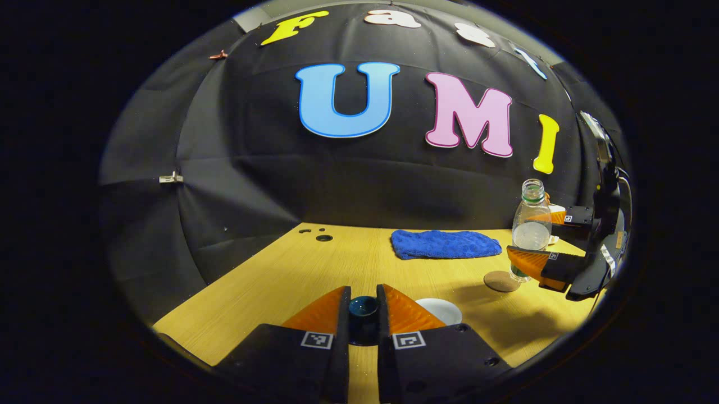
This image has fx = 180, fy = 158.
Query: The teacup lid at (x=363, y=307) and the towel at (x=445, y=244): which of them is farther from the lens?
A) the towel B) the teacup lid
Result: A) the towel
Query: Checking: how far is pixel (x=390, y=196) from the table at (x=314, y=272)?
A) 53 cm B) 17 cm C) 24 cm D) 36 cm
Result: D) 36 cm
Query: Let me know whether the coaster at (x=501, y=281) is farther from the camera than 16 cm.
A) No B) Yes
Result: B) Yes
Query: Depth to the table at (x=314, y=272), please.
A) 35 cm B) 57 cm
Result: A) 35 cm
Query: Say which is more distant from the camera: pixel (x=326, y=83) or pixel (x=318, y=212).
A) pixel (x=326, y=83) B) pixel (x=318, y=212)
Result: B) pixel (x=318, y=212)
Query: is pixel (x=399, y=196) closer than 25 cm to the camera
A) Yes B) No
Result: B) No
